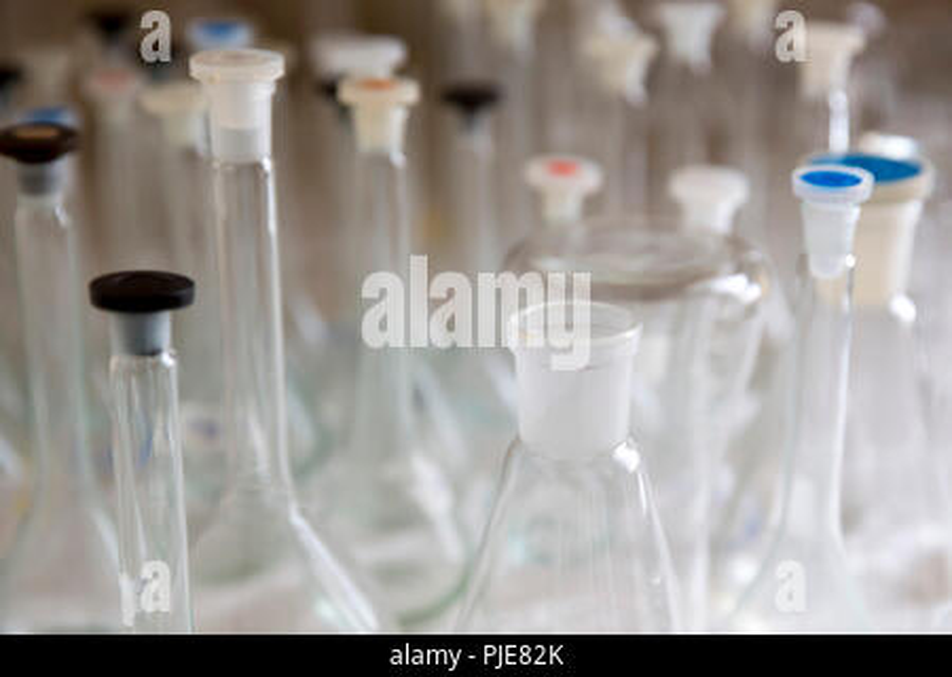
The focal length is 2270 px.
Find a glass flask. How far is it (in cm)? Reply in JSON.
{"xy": [259, 489], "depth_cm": 64.6}
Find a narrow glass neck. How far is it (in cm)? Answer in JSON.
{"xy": [250, 324], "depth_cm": 62.1}
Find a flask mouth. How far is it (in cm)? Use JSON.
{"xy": [574, 335], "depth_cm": 56.2}
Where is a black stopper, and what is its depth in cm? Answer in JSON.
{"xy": [142, 293], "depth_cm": 55.4}
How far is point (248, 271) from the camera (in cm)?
61.7
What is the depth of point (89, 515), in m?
0.696
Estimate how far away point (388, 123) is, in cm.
70.3
